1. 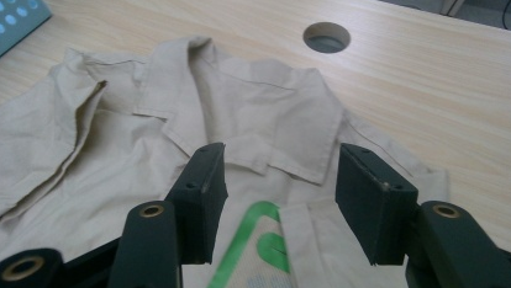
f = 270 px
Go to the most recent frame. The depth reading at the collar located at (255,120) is 24 cm.
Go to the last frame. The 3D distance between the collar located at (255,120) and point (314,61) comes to 9 cm.
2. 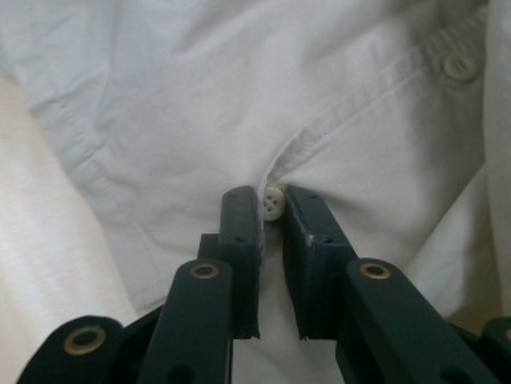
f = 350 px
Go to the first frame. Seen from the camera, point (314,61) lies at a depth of 27 cm.
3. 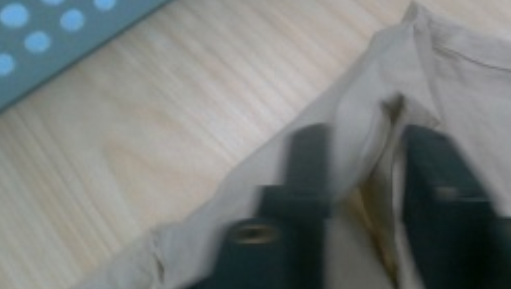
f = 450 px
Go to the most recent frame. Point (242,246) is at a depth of 7 cm.
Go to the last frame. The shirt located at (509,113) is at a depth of 17 cm.
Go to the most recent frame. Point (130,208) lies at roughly 18 cm from the camera.
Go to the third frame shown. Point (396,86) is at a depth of 16 cm.
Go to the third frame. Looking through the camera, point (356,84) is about 16 cm away.
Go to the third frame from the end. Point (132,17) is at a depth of 32 cm.
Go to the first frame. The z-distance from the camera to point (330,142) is 20 cm.
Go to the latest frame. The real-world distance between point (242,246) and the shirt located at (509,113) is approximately 15 cm.
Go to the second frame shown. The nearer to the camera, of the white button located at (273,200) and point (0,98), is the white button located at (273,200).
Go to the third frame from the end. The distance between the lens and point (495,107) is 23 cm.
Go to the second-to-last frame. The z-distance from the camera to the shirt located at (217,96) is 13 cm.
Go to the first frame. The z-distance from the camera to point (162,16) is 32 cm.
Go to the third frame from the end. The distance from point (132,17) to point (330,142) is 28 cm.
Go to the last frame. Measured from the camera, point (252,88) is 19 cm away.
